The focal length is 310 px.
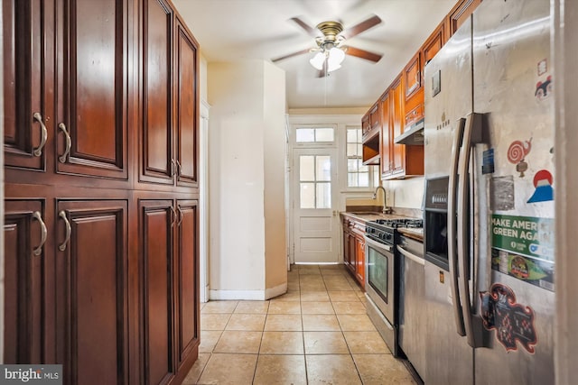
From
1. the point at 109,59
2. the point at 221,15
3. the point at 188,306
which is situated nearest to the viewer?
the point at 109,59

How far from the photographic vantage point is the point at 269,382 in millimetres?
1945

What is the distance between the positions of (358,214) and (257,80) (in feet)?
8.13

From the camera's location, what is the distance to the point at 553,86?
73cm

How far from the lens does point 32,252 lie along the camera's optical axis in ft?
2.77

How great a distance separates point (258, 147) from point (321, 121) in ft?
7.24

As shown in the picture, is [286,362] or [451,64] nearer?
[451,64]

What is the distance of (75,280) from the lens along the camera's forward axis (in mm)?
1004

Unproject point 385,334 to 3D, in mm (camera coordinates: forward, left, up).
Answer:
(2424, -742, -1094)

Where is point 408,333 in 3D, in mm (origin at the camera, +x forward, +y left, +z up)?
(2025, -772, -909)

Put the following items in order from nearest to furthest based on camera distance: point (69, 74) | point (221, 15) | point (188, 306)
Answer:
point (69, 74), point (188, 306), point (221, 15)

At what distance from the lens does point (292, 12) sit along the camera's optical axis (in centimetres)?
252

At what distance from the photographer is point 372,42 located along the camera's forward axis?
3041 millimetres

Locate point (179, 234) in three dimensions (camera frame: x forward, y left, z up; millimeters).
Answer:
(1880, 657, -254)

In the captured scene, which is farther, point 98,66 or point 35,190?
point 98,66

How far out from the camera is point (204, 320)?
2.93m

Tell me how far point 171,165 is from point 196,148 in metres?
0.47

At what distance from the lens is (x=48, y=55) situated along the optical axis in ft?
2.89

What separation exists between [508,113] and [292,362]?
2.00 meters

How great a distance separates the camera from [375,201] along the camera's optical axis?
208 inches

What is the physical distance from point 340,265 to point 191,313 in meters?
3.51

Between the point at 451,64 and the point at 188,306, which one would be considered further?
the point at 188,306

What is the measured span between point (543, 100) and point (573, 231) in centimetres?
32
